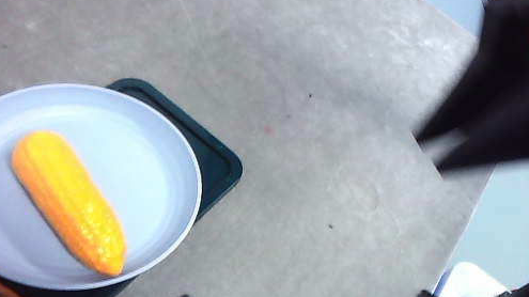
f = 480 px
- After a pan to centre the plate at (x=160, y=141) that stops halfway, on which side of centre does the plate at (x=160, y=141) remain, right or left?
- Left.
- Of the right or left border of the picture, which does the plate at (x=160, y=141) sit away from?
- Right.
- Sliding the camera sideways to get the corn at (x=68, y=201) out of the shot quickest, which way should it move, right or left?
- Right.
